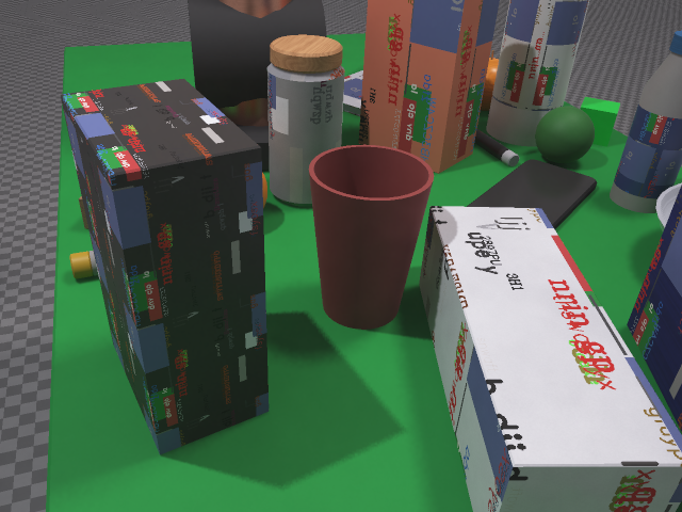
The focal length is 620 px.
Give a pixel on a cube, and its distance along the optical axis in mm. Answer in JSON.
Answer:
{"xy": [601, 117], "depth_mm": 667}

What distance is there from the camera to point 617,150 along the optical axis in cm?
67.1

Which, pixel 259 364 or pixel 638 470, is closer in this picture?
pixel 638 470

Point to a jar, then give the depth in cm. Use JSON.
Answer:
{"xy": [302, 110], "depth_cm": 48.4}

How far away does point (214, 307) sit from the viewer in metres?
0.286

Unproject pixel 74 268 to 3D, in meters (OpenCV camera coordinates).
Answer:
(-0.184, 0.008, 0.427)

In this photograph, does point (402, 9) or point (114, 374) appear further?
point (402, 9)

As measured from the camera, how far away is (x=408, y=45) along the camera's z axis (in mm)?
567

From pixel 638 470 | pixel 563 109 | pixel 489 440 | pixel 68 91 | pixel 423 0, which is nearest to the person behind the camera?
pixel 638 470

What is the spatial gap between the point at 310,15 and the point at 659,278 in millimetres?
361

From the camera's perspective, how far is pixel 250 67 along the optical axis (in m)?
0.547

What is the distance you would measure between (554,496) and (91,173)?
0.239 m

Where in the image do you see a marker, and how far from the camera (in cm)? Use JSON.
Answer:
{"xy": [496, 148], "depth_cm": 63.4}

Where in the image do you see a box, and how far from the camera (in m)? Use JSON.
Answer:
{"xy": [176, 252], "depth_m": 0.260}

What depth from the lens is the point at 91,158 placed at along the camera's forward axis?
259 millimetres

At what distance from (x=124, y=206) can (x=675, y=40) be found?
0.461m

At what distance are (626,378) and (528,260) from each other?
0.318 ft

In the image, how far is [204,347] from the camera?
0.969 feet

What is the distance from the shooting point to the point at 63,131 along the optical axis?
648 mm

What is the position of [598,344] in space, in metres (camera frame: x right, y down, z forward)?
(0.126, 0.043, 0.304)

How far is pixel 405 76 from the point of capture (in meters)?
0.583
